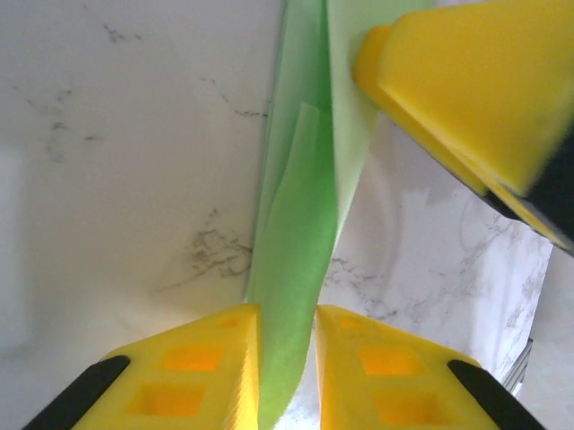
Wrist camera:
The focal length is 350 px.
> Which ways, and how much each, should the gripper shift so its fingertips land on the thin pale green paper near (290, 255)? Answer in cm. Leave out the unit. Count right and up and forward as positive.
0.0, 1.3, 1.3
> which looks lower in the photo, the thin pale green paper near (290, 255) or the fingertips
the fingertips
